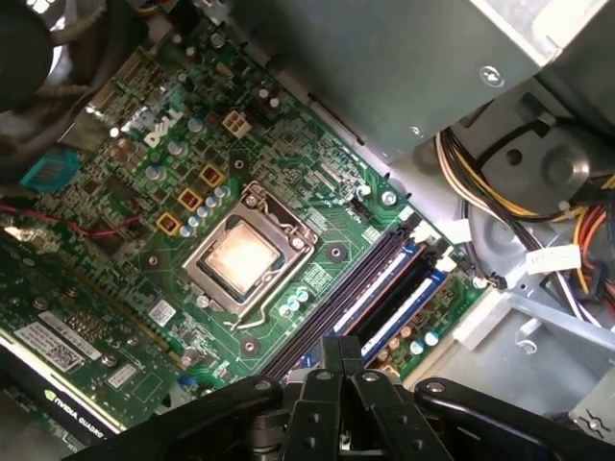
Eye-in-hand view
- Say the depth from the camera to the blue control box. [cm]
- No blue control box in view
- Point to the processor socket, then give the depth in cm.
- x=239, y=257, 21.4 centimeters
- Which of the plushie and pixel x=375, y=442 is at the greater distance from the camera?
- Can't see any plushie
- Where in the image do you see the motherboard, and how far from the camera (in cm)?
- x=288, y=163, 21.7 centimeters
